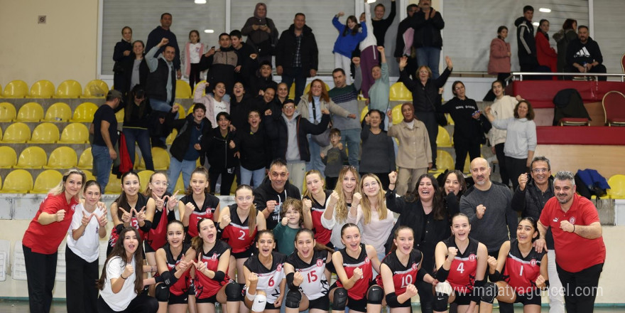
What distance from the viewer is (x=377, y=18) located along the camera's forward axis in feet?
40.9

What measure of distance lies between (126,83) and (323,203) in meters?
5.29

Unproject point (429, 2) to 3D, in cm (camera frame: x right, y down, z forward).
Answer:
(198, -261, 1171)

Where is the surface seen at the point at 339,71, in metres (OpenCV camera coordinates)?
(0.40, -1.27, 10.32)

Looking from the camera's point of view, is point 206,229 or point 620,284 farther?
point 620,284

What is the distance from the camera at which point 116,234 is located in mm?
6859

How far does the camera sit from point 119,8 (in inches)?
570

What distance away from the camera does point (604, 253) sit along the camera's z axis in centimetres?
628

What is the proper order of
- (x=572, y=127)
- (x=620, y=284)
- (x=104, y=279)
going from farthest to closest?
(x=572, y=127) → (x=620, y=284) → (x=104, y=279)

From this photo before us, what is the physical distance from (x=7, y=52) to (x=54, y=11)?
1.27 metres

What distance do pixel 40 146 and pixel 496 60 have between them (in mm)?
8296

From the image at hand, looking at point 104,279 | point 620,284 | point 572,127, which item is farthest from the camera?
point 572,127

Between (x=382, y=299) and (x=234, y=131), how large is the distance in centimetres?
369

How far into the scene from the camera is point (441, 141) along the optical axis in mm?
11562

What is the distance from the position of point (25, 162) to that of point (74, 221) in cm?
480

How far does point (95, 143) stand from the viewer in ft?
31.7

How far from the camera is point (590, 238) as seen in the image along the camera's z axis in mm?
6051

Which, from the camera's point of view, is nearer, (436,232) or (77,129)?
(436,232)

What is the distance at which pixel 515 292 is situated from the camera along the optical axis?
265 inches

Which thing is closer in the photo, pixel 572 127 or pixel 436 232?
pixel 436 232

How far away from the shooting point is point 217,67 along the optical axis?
10664 mm

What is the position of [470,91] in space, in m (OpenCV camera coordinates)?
(3.22, -1.33, 14.06)

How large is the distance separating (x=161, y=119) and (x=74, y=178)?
3.63m
